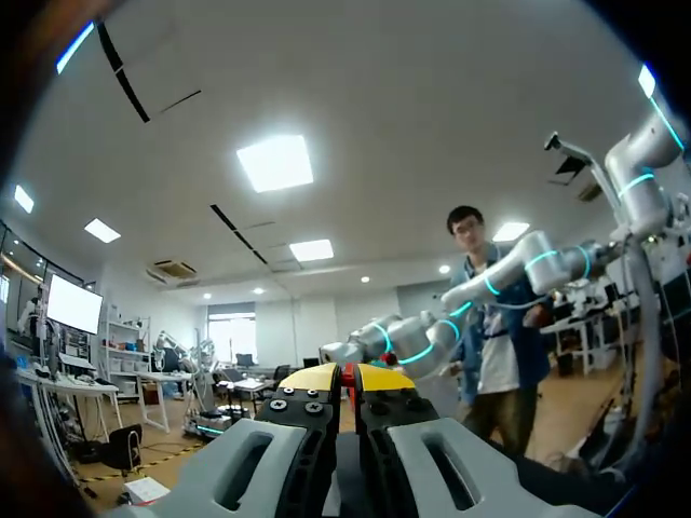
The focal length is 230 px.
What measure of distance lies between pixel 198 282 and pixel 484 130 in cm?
515.4

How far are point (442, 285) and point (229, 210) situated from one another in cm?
475.7

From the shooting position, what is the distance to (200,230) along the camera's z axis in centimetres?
246.3

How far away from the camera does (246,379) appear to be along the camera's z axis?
237.1 centimetres

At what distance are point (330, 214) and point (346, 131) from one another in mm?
1190

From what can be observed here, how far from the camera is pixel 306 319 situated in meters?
5.161

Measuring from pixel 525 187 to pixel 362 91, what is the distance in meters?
2.597

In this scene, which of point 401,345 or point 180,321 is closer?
point 401,345

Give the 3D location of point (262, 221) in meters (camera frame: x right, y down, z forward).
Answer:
(-1.065, -0.548, 2.601)

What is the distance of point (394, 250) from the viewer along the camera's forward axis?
3.927 meters

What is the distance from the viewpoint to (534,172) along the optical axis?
204.6 centimetres

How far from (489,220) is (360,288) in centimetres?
315.6

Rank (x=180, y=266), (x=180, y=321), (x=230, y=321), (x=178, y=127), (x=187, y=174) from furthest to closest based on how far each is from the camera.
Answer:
(x=230, y=321) > (x=180, y=321) > (x=180, y=266) > (x=187, y=174) > (x=178, y=127)

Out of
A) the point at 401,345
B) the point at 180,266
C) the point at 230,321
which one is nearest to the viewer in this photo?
the point at 401,345

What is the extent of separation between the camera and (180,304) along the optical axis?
179.67 inches

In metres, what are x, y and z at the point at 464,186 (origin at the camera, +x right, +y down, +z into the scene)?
(1.376, -0.975, 2.396)

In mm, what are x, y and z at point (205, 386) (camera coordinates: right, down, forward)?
(-1790, 1485, 2120)

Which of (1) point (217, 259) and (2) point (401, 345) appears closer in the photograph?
(2) point (401, 345)

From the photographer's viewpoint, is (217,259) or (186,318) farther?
(186,318)

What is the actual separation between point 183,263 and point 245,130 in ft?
9.427

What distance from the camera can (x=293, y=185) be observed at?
6.795 ft

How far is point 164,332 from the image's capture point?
74.93 inches

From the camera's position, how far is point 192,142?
52.55 inches
